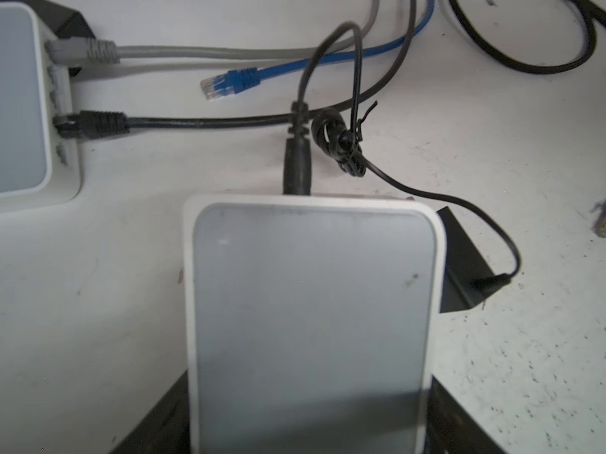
The surface at column 339, row 391 and the small white switch at pixel column 312, row 314 sit about 22 mm from each other.
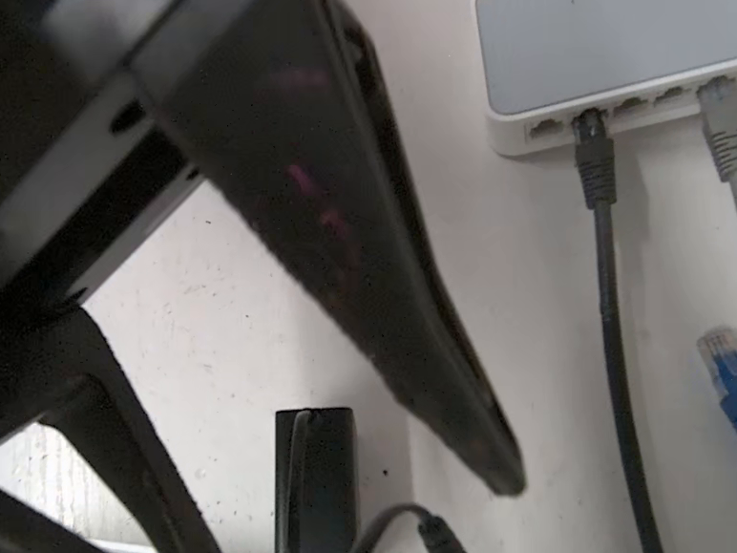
The black power adapter at pixel column 316, row 494 and the surface at column 587, row 448 sit about 98 mm from each other.
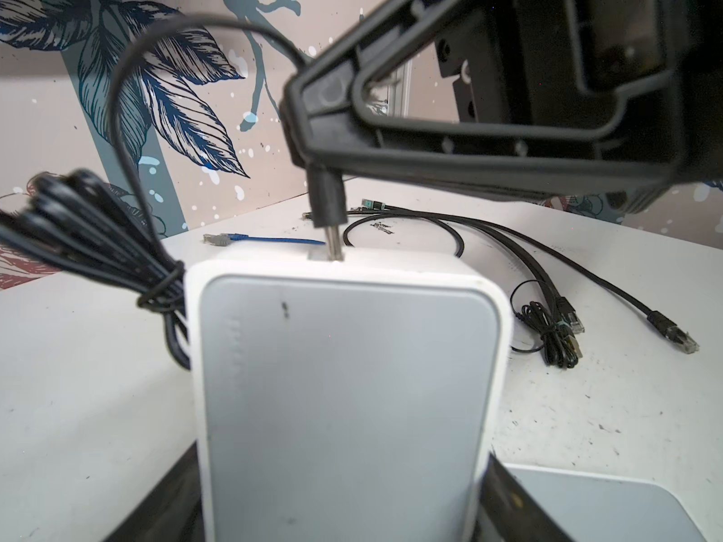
The surface at column 130, row 436 and the plug at pixel column 328, row 201 sit about 251 mm from each other.
